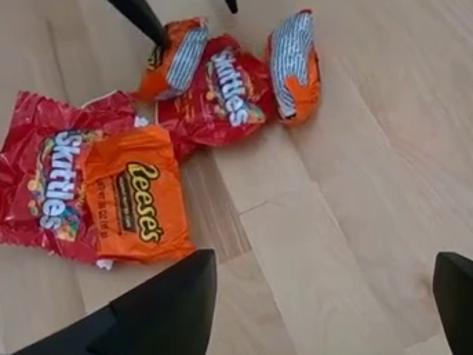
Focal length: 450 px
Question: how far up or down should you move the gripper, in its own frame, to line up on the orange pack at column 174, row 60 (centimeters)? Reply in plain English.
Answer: The gripper's vertical error to the orange pack at column 174, row 60, expressed in its own frame, is 3.5cm up.

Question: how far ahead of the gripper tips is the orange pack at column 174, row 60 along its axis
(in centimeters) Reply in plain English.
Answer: Around 16.4cm forward.

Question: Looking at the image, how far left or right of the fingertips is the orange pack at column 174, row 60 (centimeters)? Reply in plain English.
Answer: 7.5cm left to line up with the orange pack at column 174, row 60.

